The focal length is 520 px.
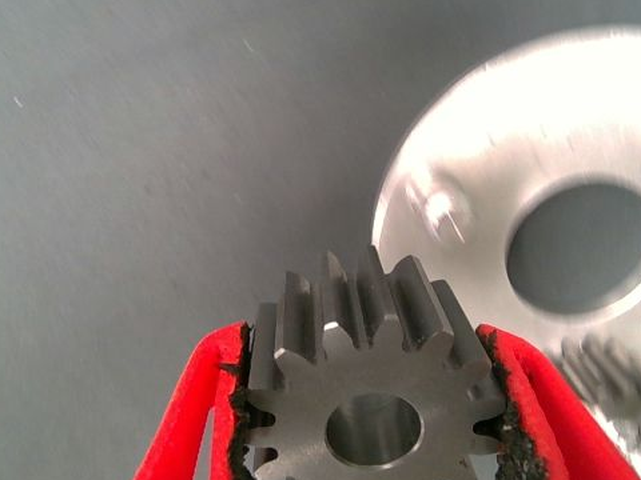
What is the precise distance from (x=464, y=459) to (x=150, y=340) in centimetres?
14.1

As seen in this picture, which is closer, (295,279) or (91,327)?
(295,279)

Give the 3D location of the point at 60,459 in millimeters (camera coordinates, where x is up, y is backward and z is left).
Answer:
(-91, -218, 108)

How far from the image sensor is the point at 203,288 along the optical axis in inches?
7.41

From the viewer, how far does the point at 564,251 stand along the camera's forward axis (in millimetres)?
182

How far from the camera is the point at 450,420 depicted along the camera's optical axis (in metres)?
0.082

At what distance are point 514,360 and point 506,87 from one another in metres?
0.102

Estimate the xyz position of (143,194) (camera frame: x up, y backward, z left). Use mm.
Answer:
(16, -175, 60)

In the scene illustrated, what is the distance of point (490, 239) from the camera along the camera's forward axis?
0.577 feet

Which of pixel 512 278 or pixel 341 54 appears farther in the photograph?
pixel 512 278

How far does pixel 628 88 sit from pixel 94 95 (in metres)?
0.165

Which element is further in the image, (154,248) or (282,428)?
(154,248)

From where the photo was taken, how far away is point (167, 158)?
0.171 metres

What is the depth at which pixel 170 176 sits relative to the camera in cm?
17.3

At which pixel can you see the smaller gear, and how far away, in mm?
(374, 428), 89 mm

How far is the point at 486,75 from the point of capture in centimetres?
15.4

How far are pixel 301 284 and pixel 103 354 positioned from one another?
0.138 metres

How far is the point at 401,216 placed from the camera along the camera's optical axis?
17.3 cm
